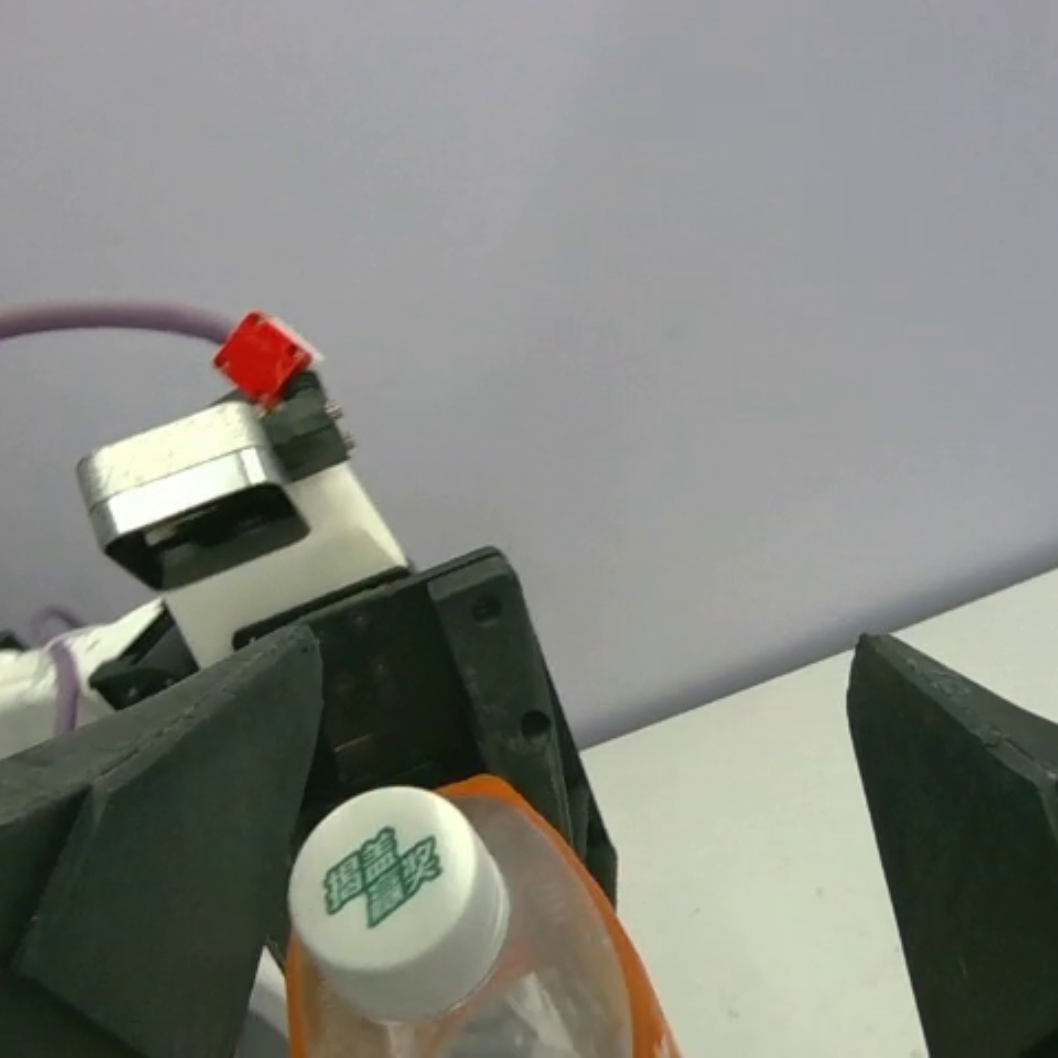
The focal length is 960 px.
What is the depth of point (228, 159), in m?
0.56
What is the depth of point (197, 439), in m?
0.22
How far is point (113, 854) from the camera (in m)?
0.09
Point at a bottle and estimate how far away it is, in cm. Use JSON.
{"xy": [461, 953], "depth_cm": 14.1}
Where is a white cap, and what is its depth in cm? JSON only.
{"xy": [397, 882], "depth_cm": 14.3}
